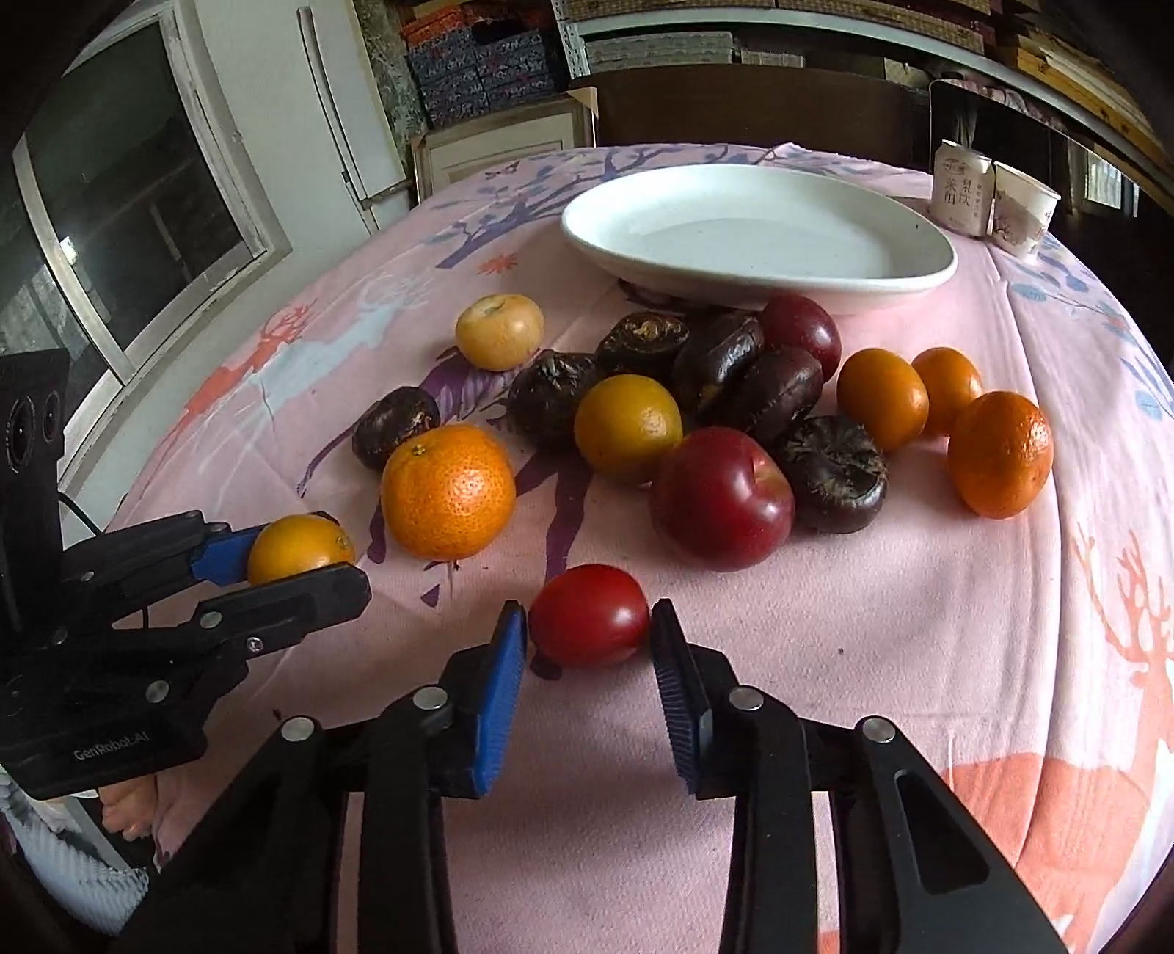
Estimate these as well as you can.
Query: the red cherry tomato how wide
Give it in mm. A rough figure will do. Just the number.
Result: 31
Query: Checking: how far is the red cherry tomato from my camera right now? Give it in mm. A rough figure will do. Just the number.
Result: 108
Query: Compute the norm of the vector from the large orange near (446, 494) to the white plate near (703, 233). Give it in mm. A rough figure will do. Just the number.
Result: 256
